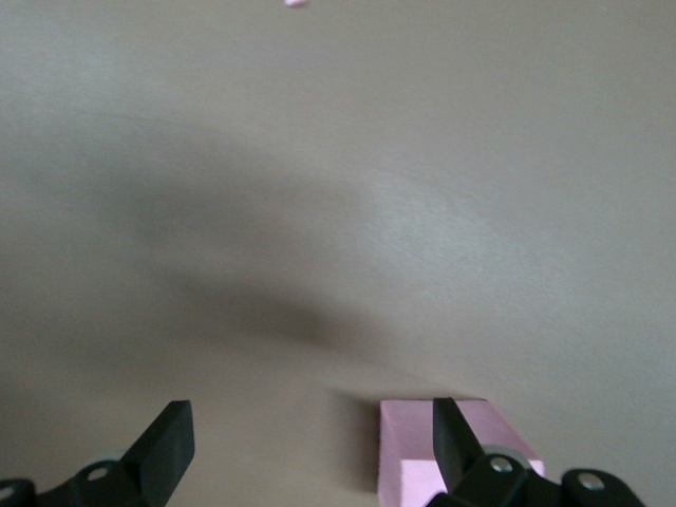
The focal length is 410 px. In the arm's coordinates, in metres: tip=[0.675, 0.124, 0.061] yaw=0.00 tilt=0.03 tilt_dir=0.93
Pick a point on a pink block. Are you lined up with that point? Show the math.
Pink block: at (409, 477)
Spot straight below the gripper: (317, 352)
Offset right in the image ≈ 0.040 m
Offset up in the image ≈ -0.038 m
Image right, in the arm's axes = (cos(yaw), sin(yaw)) = (cos(0.00), sin(0.00)) = (1.000, 0.000)
Image up, in the arm's axes = (-sin(yaw), cos(yaw)) = (0.000, 1.000)
Move = offset right × image right + offset up × image up = 0.040 × (1.000, 0.000) + (-0.038) × (0.000, 1.000) = (0.040, -0.038) m
New position = tip + move = (0.675, 0.124) + (0.040, -0.038) = (0.715, 0.086) m
Distance to move = √(0.040² + (-0.038)²) = 0.055 m
Lined up (within 0.02 m)? 0.055 ≥ 0.02, so no
